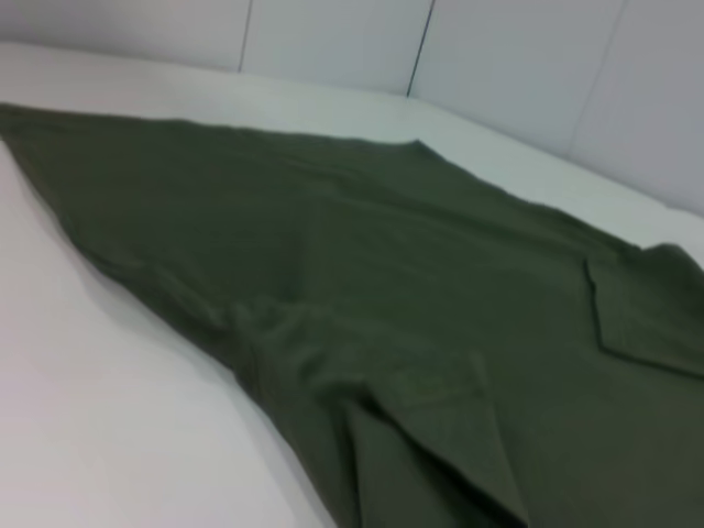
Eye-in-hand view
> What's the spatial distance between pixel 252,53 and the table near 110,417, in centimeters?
93.7
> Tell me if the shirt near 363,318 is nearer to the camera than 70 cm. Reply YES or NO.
YES
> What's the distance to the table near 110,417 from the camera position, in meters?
0.270
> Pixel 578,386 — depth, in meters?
0.385
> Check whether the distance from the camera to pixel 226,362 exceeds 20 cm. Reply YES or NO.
YES
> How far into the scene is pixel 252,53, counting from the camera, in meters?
1.108
